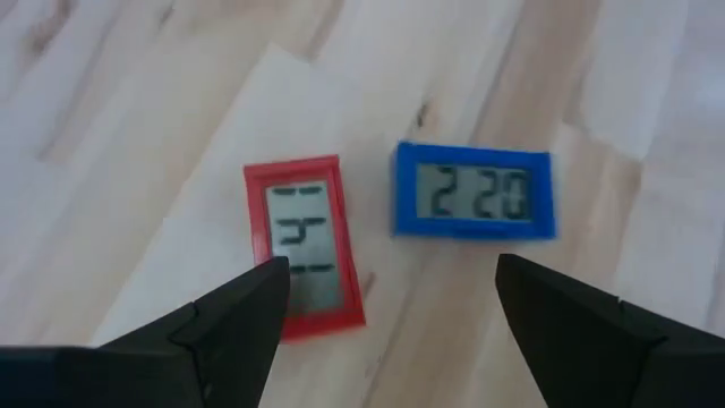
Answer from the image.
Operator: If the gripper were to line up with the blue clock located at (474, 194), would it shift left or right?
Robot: Right.
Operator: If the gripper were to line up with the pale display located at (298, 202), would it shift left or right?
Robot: Left.
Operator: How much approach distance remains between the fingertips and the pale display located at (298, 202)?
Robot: 33 millimeters.
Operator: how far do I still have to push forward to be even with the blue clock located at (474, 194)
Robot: 38 millimeters.
